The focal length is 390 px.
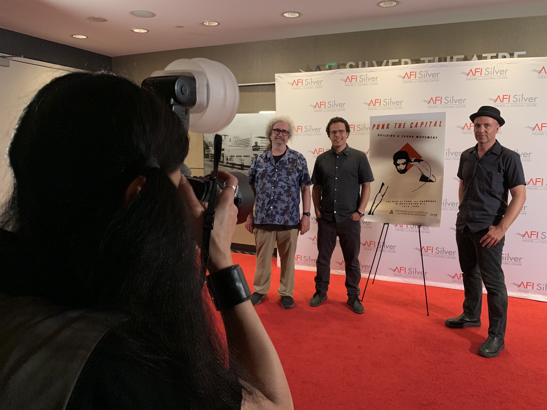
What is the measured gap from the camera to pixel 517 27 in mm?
3924

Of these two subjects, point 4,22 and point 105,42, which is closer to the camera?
point 4,22

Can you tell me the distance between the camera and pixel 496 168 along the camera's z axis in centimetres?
269

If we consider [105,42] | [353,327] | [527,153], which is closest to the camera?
[353,327]

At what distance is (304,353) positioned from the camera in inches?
106

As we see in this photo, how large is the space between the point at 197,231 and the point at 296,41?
4.64 metres

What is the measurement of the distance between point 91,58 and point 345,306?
511cm

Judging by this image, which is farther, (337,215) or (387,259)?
(387,259)

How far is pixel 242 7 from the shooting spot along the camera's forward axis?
389 centimetres

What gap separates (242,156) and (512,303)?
3519mm

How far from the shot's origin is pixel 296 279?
4316 millimetres

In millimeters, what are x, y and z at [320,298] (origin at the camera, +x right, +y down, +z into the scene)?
(427, 854, 3568)

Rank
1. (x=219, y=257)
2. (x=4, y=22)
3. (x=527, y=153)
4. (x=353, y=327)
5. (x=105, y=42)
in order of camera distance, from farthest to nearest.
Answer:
(x=105, y=42) > (x=4, y=22) > (x=527, y=153) > (x=353, y=327) > (x=219, y=257)

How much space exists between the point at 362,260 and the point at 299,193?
1338 mm

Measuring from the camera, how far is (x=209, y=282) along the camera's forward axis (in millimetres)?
750

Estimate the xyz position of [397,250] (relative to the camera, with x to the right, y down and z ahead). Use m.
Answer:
(1.35, 0.49, 4.26)

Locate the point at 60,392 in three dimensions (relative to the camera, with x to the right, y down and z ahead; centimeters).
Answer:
(-22, 19, 40)

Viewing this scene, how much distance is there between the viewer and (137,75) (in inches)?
233

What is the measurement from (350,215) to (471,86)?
1.82 meters

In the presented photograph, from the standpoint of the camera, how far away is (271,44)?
501 cm

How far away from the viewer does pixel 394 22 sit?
4.27 m

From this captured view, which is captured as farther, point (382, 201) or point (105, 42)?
point (105, 42)

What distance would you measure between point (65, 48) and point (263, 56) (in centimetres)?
283
